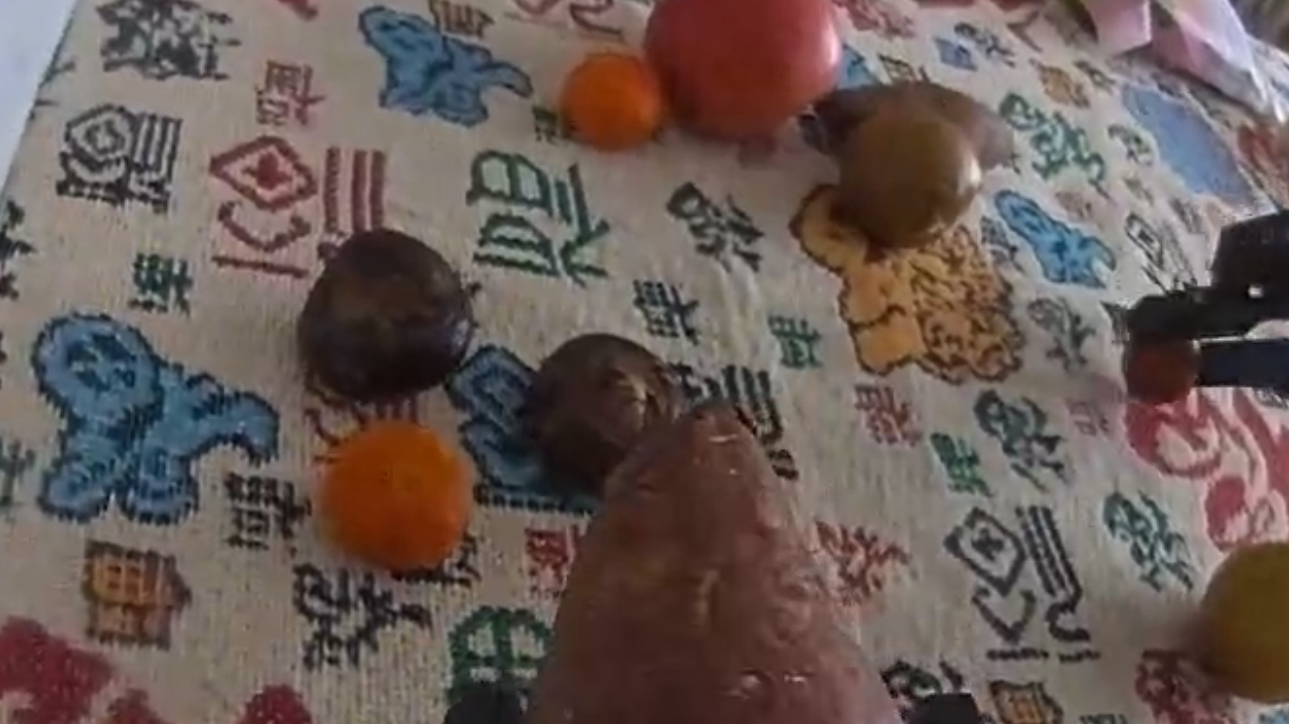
Assuming x increases rightward, does the yellow-green fruit at column 1280, row 606 have a smaller x-coordinate than the image's centre pixel?
Answer:
no
If the photo is rotated 90 degrees clockwise, which ends up farther right: the yellow-green fruit at column 1280, row 606 or the dark brown fruit at column 382, row 316?
Answer:
the dark brown fruit
From the middle of the image, which direction, right or left, should a sideways sweep go so that it reaches the border having never met the yellow-green fruit at column 1280, row 606?
Answer:
left
